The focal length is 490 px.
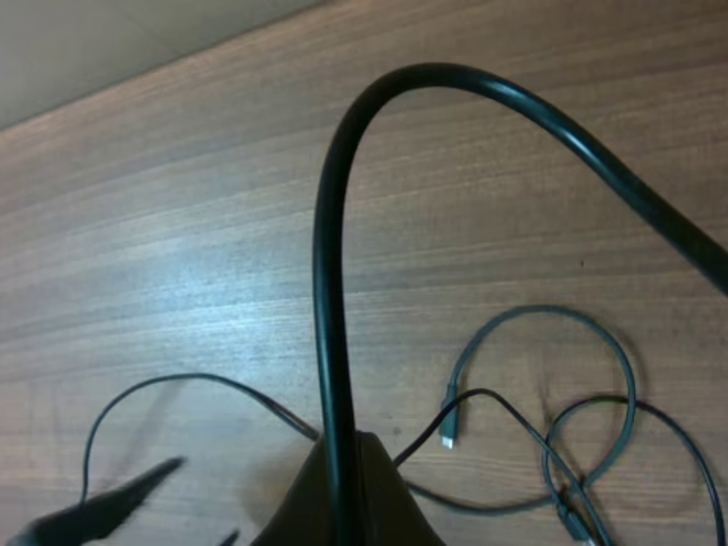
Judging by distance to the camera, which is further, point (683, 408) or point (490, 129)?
point (490, 129)

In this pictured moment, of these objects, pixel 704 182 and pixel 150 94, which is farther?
pixel 150 94

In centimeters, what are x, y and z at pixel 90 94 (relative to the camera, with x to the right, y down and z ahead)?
(-27.7, -18.1, 48.8)

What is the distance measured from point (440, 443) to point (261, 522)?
0.513 feet

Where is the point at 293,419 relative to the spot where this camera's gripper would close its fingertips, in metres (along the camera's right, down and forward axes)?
(-0.051, 0.076, 0.275)

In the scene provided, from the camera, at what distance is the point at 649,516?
0.281 meters

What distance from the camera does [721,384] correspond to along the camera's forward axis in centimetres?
27.5

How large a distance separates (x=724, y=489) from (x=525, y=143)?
0.229 metres

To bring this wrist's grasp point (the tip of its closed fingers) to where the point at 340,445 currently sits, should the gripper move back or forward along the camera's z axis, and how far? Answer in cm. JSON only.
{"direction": "back", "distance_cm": 2.1}

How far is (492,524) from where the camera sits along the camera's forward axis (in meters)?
0.312

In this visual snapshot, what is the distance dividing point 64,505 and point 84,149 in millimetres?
343

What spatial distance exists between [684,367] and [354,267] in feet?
0.704

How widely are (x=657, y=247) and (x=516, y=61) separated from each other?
0.497 ft

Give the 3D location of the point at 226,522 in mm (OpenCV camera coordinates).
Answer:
(-108, 197, 384)

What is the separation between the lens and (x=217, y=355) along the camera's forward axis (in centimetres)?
40.1

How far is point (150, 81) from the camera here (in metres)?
0.458

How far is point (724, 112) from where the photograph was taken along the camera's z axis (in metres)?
0.286

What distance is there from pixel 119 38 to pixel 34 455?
0.403m

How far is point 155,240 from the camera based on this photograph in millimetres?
437

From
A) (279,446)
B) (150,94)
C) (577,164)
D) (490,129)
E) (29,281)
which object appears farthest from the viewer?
(29,281)

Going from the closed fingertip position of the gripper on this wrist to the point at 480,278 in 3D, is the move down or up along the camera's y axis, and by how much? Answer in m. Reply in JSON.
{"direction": "up", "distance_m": 0.031}

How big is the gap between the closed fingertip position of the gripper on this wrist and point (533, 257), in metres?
0.253

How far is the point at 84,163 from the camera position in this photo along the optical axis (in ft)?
1.580

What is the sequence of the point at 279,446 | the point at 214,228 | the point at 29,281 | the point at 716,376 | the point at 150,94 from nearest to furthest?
the point at 716,376 < the point at 279,446 < the point at 214,228 < the point at 150,94 < the point at 29,281

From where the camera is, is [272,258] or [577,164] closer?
[577,164]

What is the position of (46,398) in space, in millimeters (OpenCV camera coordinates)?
(-311, 123, 471)

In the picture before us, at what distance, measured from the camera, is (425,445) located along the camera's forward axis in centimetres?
33.2
